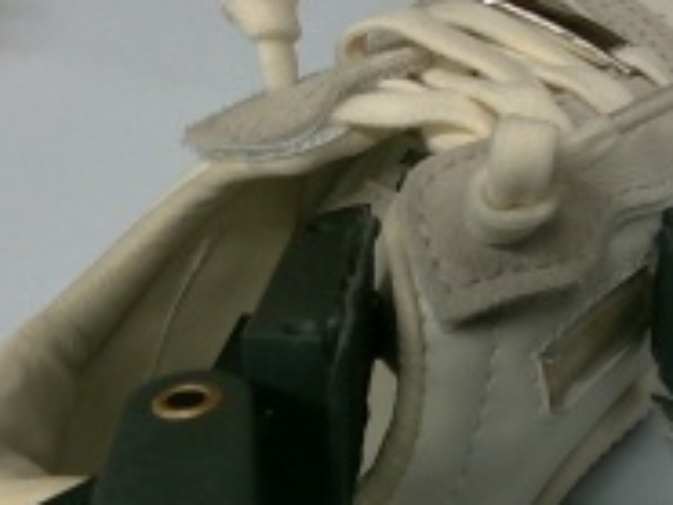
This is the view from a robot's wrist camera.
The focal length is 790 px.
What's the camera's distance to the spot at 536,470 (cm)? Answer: about 8.9 cm
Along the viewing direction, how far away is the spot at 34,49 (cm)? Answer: about 23.0 cm
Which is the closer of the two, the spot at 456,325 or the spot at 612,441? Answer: the spot at 456,325
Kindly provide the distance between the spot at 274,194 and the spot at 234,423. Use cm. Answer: about 4.6 cm
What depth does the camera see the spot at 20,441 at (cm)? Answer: about 9.1 cm
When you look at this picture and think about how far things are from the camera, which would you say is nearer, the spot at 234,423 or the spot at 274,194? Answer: the spot at 234,423
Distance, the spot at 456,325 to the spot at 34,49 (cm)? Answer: about 19.0 cm
